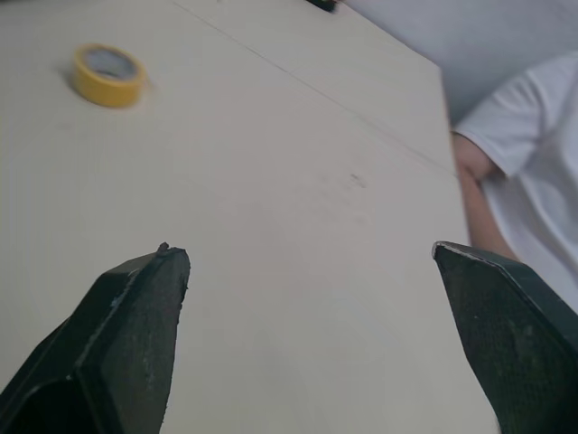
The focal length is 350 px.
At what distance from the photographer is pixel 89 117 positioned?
0.228m

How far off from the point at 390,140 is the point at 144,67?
0.262 metres

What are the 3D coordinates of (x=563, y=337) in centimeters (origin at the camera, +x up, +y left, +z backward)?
(-1.9, -4.4, -5.7)

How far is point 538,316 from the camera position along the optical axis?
6.1 centimetres

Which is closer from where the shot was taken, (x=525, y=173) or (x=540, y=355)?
(x=540, y=355)

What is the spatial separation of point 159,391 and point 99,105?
22.4 cm

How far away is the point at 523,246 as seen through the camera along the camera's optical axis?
0.584 metres

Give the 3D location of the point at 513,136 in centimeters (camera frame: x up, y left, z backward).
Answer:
(13.7, -38.0, -60.3)

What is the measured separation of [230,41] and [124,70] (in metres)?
0.164

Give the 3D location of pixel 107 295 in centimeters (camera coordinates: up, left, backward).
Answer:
(-1.4, 3.4, -6.6)

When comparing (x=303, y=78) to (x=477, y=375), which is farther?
(x=303, y=78)

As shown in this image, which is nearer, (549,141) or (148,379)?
(148,379)

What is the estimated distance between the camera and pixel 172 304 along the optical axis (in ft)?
0.286

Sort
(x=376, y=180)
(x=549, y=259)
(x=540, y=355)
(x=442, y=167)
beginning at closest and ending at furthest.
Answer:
(x=540, y=355), (x=376, y=180), (x=442, y=167), (x=549, y=259)

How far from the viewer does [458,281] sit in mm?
88

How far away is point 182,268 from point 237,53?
1.083ft

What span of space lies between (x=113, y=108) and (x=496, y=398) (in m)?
0.262

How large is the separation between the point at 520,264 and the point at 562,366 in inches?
0.84

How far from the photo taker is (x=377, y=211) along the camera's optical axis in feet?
1.010

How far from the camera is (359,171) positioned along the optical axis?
0.336m

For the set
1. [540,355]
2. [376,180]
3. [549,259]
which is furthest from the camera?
[549,259]

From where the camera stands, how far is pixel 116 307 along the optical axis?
6.3 centimetres

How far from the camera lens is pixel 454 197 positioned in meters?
0.388
